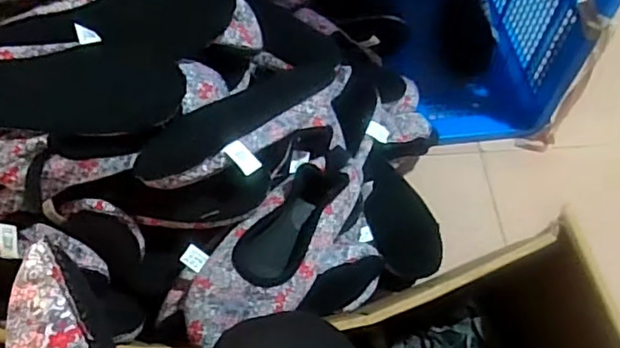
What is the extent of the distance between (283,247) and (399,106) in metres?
0.483

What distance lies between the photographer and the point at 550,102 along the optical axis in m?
1.049

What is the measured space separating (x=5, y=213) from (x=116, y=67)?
0.198 m

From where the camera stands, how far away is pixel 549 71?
1.052 m

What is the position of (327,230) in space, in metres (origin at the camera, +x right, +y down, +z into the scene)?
(0.018, 0.060, 0.615)

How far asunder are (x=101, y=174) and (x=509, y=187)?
2.434ft

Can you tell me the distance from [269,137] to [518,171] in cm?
62.8

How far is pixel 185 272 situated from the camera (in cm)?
64.0

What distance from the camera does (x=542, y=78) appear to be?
107.1 centimetres

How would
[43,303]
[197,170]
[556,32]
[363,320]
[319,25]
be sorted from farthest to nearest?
1. [556,32]
2. [319,25]
3. [363,320]
4. [197,170]
5. [43,303]

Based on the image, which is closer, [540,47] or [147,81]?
[147,81]

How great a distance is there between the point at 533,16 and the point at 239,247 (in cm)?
78.6

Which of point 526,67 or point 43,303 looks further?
point 526,67

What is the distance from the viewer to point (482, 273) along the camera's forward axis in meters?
0.638

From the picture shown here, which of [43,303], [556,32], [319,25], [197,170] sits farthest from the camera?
[556,32]

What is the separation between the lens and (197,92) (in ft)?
2.113

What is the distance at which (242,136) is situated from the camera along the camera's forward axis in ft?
1.913

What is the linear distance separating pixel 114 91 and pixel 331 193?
0.268m

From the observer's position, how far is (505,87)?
1169 mm

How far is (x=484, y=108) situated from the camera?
1140 millimetres

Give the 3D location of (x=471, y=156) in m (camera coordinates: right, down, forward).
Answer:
(0.294, -0.029, 1.083)

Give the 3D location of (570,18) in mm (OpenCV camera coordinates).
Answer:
(418, -247, 978)

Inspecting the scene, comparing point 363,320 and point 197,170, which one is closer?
point 197,170
